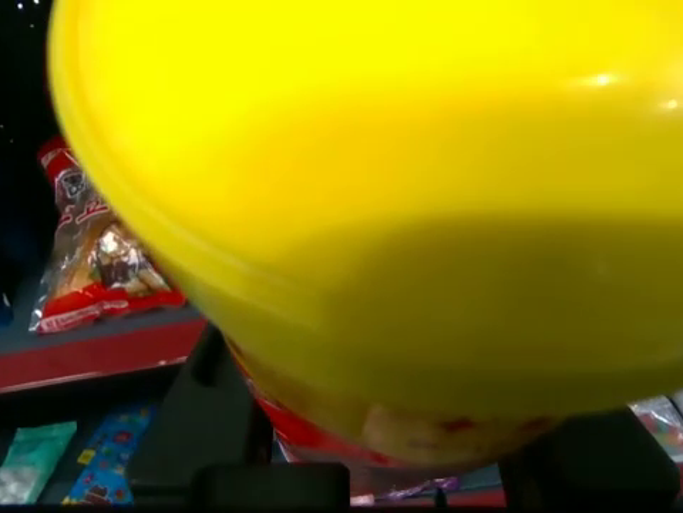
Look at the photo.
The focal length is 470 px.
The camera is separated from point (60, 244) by 53.2 cm.
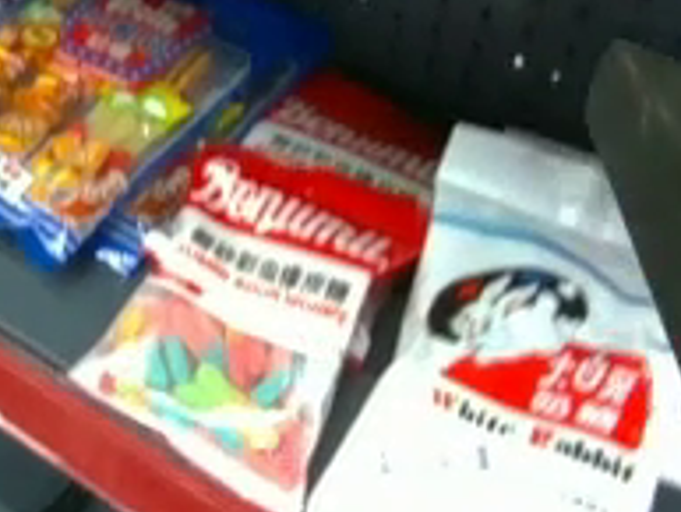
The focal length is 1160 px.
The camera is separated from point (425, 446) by 56.5 cm.
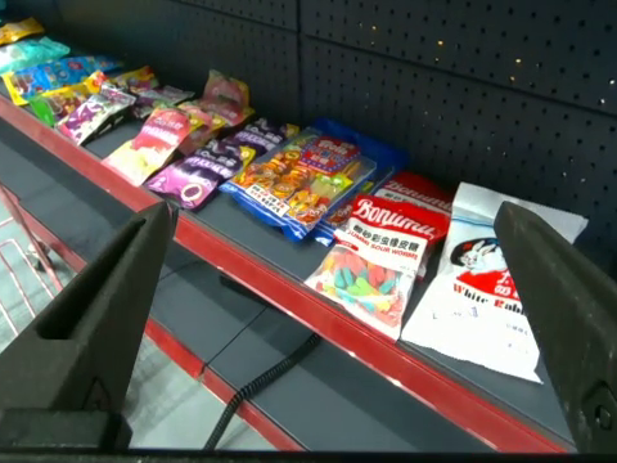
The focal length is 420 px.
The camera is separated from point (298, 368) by 89.4 cm.
